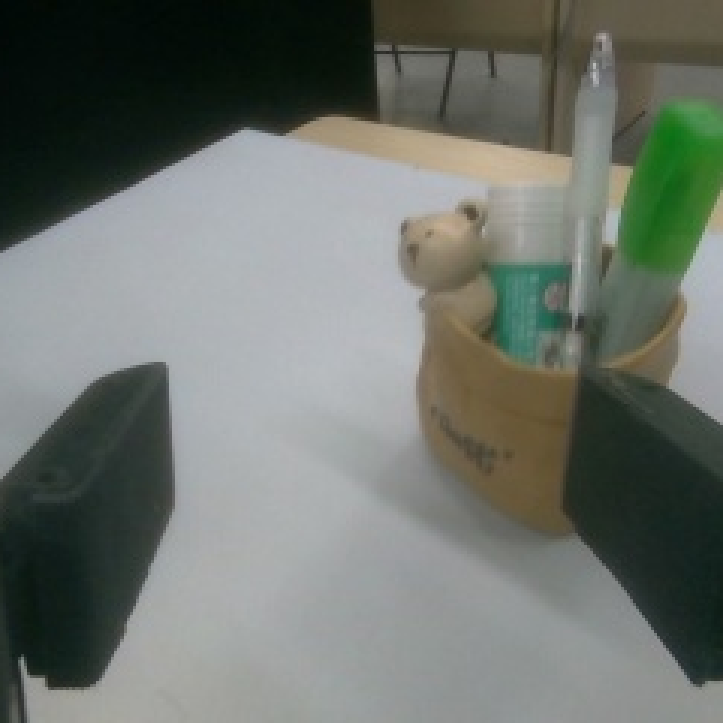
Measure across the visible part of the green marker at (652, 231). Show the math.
Real size ≈ 2.1 cm
Edge pixels: (622, 218), (694, 249)
Size in pixels = √((694 - 622)² + (249 - 218)²) = 78 px
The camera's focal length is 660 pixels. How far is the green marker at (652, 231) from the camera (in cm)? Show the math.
Distance = focal length · real size / size in pixels = 660 · 2.1 / 78 = 17.8 cm
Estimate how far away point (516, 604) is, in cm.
21.1
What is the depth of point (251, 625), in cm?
22.0
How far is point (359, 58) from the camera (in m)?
1.270
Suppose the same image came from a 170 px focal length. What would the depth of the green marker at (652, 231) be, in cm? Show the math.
Distance = focal length · real size / size in pixels = 170 · 2.1 / 78 = 4.6 cm
